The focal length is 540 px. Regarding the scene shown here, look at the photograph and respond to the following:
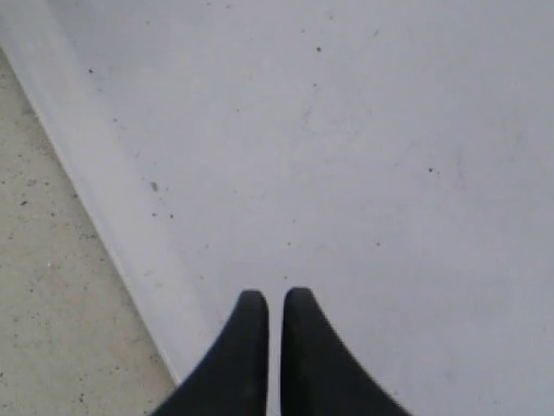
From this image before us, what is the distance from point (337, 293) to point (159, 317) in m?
0.06

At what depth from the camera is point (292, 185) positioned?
17.5 cm

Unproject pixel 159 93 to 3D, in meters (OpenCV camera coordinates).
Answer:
(-0.040, -0.039, 0.181)

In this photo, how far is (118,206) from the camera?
7.13 inches

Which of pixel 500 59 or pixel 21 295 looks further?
pixel 21 295

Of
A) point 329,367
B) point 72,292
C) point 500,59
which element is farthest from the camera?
point 72,292

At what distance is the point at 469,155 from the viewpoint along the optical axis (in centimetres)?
16.7

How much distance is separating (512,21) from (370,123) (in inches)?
2.06

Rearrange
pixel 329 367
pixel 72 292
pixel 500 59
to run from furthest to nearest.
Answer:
pixel 72 292 > pixel 500 59 > pixel 329 367

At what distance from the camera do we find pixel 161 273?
0.593ft

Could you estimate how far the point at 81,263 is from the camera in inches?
7.40

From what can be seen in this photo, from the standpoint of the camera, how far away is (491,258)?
0.17 m

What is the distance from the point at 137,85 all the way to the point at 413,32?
9.2 centimetres

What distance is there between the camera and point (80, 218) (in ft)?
0.61

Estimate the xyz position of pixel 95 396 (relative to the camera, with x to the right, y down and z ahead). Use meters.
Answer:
(-0.062, 0.064, 0.188)

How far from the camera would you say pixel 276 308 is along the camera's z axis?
106 millimetres

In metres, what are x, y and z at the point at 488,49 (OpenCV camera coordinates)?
(0.065, -0.049, 0.165)

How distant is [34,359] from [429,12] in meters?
0.18

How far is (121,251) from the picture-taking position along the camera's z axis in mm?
180

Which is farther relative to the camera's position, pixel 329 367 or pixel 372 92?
pixel 372 92

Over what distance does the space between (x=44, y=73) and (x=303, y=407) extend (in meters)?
0.15

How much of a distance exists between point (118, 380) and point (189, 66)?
0.11 meters

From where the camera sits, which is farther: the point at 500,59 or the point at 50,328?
the point at 50,328
